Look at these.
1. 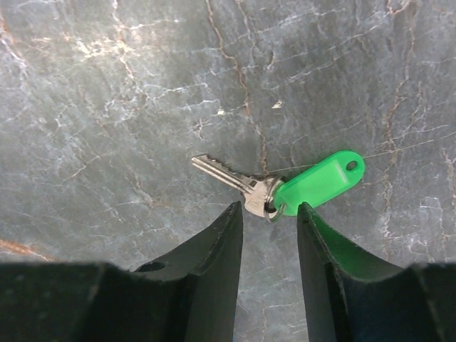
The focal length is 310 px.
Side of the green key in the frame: right.
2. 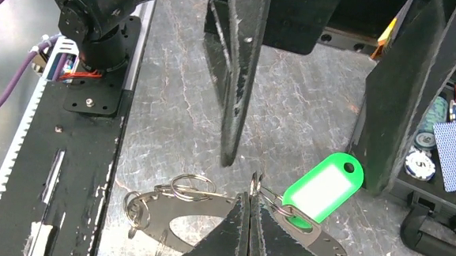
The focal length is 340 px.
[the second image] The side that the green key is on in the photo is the right.
